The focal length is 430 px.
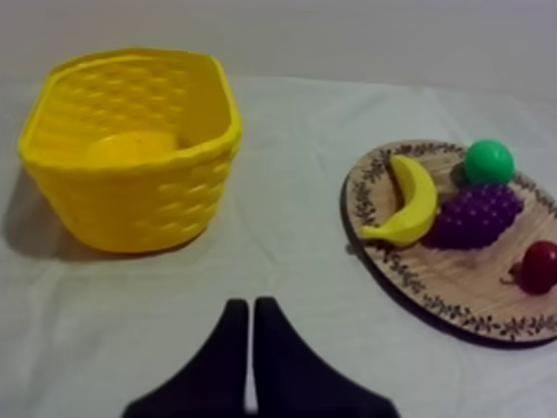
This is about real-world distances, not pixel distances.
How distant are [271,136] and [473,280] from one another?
306mm

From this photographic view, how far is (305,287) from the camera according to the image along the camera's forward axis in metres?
0.37

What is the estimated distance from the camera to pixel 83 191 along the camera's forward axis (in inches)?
11.72

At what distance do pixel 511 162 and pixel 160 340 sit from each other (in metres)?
0.44

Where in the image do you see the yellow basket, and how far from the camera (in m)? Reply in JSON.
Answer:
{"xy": [135, 200], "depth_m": 0.314}

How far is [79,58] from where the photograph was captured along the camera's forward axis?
1.395 ft

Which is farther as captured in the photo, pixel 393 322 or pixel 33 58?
pixel 33 58

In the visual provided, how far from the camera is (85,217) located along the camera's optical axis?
0.32m

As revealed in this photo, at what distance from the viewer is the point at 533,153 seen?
58.5 centimetres

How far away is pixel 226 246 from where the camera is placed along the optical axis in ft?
1.31

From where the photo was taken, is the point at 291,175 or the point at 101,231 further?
the point at 291,175

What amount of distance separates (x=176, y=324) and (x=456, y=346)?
233 mm

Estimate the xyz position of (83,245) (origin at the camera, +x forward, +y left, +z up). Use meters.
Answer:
(0.375, 0.182, -0.034)

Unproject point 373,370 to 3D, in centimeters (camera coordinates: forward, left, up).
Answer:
(30.8, -7.4, -12.3)

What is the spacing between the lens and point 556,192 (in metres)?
0.51

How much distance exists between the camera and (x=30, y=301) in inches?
12.67

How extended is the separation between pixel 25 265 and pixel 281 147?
1.078 ft

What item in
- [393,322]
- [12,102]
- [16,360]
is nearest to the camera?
[16,360]
